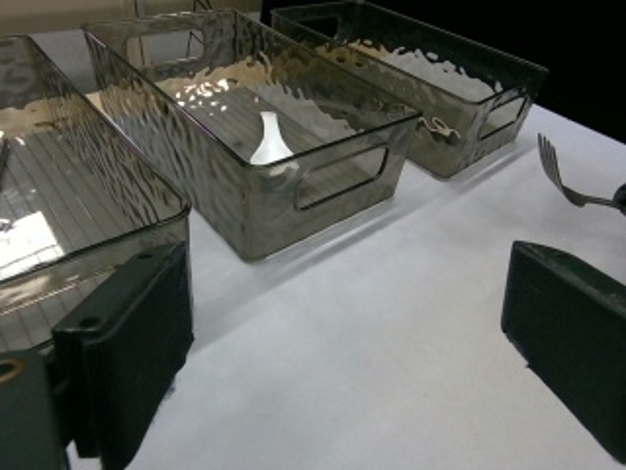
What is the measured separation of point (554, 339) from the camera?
0.08 meters

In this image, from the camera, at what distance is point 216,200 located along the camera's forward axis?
0.915 feet

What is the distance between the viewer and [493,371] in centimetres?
24.4

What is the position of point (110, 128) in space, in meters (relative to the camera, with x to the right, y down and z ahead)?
(-0.118, -0.062, 0.247)

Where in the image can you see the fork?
(570, 194)

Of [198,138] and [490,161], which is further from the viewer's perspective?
[490,161]

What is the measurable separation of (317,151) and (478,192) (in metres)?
0.20

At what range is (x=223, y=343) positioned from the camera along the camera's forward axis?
235 mm

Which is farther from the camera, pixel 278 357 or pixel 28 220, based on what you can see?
pixel 28 220

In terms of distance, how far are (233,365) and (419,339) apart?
0.11m

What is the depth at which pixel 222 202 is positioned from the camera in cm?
27.3

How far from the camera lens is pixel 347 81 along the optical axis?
356 millimetres

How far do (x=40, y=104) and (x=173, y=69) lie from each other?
0.431 ft

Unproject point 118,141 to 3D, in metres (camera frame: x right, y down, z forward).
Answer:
(-0.112, -0.054, 0.245)

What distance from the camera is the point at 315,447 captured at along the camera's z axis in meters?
0.20

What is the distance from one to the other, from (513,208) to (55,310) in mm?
352

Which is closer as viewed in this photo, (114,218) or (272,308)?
(272,308)

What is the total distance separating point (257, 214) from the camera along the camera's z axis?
253 mm
